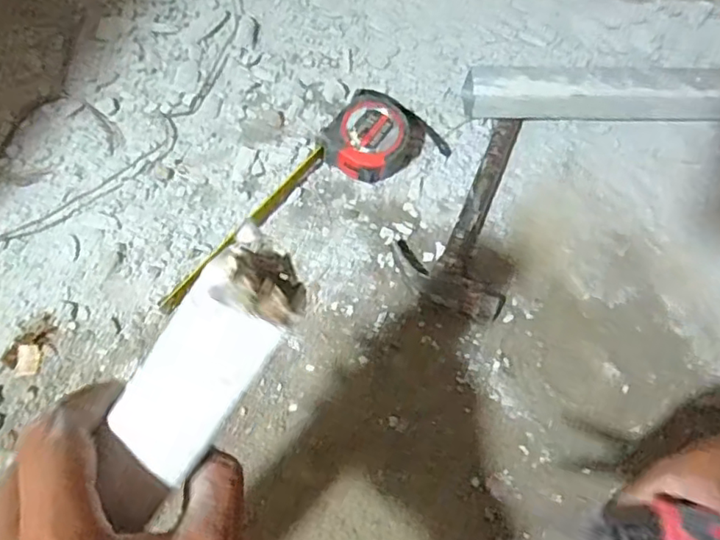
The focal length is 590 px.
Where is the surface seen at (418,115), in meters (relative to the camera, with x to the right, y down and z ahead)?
(0.062, -0.165, 0.635)

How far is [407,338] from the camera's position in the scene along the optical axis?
531 mm

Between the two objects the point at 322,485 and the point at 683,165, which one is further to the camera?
the point at 683,165

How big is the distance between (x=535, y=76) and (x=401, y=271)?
0.243 m

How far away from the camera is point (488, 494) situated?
1.579ft

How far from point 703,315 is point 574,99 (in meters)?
0.237

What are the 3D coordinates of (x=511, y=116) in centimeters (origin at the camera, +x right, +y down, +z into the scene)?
(15.5, -15.7, 61.7)

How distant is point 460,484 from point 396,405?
0.265 feet

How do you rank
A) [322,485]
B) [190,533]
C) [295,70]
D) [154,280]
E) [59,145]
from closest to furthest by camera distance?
[190,533]
[322,485]
[154,280]
[59,145]
[295,70]

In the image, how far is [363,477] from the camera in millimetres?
480

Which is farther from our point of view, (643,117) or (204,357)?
(643,117)

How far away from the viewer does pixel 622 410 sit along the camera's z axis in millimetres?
522

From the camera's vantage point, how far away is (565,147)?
2.054 feet

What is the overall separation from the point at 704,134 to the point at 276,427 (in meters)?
0.528

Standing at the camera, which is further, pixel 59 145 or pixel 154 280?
pixel 59 145

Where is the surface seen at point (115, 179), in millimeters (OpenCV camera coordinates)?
(-248, -92, 583)

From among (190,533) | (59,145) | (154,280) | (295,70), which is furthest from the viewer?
(295,70)

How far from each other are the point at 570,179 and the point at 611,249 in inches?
3.32

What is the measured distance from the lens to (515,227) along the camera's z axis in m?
0.587

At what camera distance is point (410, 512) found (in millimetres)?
472

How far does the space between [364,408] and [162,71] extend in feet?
1.424

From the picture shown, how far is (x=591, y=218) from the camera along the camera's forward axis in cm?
59.9

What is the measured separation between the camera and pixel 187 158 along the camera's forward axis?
0.601 m
